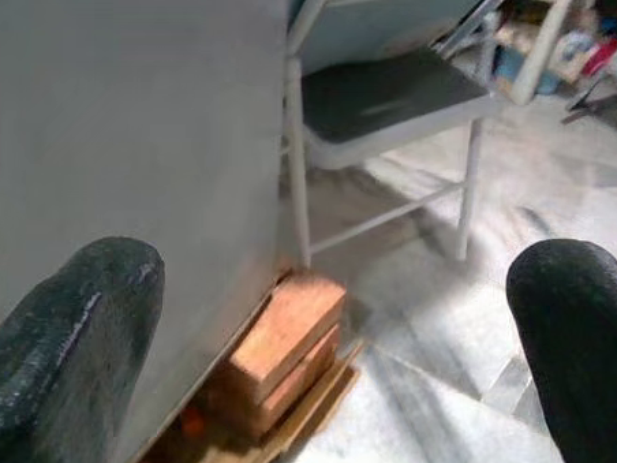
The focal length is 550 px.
Along the viewing direction, how far away is the spot at pixel (388, 359)?
97.5 cm.
how much further back is the spot at pixel (438, 227) compared to the spot at pixel (303, 451)
40.4 cm.
Depth of the bricks at (281, 343) from the viewer?
76.2 cm.
Which one is closer up, the spot at pixel (579, 403) or the spot at pixel (535, 227)?
The spot at pixel (579, 403).
How far is the spot at pixel (214, 74) from me, looking through this camera?
46.1 cm.
please estimate depth for the spot at pixel (4, 27)
27.4 cm.
Measure the spot at pixel (4, 27) to the bricks at (281, 343), straight line.
56.6 cm.
